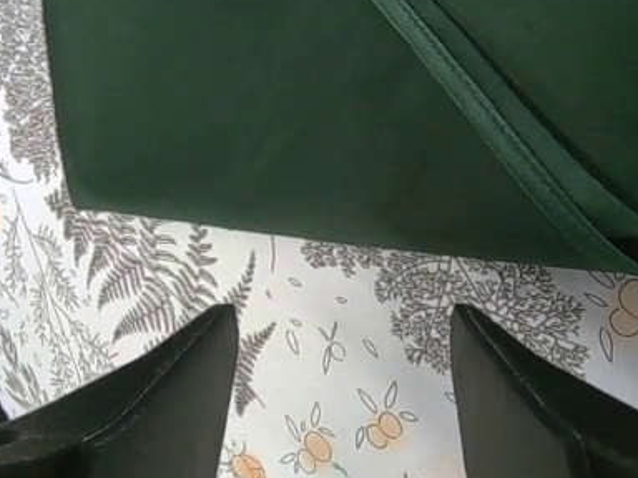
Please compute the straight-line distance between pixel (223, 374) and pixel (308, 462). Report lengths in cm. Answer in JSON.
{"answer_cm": 13.2}

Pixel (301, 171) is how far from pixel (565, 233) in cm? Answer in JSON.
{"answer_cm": 9.8}

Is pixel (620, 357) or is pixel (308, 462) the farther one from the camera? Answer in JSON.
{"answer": "pixel (308, 462)"}

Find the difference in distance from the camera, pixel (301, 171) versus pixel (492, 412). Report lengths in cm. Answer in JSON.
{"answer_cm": 12.7}

